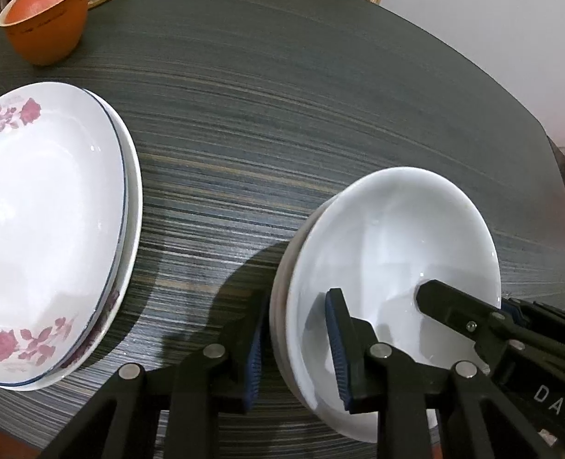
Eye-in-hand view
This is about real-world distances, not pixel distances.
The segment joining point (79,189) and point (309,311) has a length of 14.6 centimeters.
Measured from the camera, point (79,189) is 13.7 centimeters away.
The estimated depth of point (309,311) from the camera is 11.5 centimeters.
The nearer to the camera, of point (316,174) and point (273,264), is point (273,264).
